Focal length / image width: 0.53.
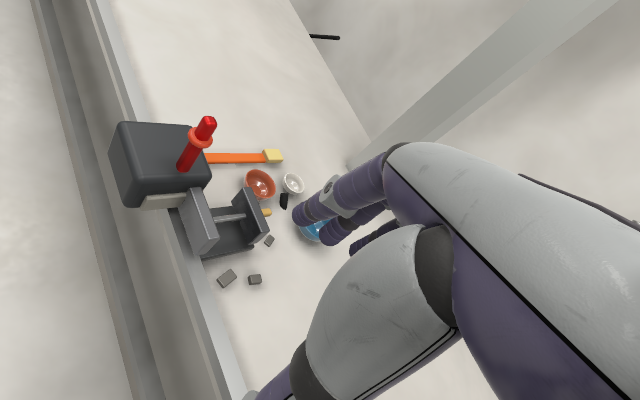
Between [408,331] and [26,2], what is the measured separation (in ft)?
8.43

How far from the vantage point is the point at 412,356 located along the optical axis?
0.08 meters

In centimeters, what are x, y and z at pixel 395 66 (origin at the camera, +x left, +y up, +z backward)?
(-48.7, 86.2, -223.7)

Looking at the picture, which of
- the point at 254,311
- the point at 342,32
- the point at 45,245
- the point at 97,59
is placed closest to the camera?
the point at 254,311

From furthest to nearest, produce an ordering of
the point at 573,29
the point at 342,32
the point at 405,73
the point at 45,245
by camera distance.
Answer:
the point at 342,32 > the point at 405,73 > the point at 45,245 > the point at 573,29

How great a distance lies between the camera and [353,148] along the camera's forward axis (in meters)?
1.31

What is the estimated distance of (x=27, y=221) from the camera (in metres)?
1.32

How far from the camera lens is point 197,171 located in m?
0.63

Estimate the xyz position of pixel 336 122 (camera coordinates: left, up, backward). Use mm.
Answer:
(-64, 299, -1336)

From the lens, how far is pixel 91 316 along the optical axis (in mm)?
1282

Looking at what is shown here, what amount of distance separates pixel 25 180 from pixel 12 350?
65.2 centimetres

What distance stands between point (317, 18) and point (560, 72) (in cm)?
172.4

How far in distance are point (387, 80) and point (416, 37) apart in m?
0.30

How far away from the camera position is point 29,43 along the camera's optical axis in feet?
5.60

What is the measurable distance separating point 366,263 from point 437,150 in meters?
0.05

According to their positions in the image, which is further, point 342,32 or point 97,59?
point 342,32

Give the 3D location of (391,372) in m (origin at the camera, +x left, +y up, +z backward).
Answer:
(-0.018, -0.043, -0.085)

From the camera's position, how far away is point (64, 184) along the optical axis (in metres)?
1.47

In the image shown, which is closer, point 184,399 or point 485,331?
point 485,331

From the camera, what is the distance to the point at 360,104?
8.043 ft

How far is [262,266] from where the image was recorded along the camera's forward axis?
0.79 metres

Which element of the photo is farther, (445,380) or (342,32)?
(342,32)

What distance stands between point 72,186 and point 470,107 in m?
1.57
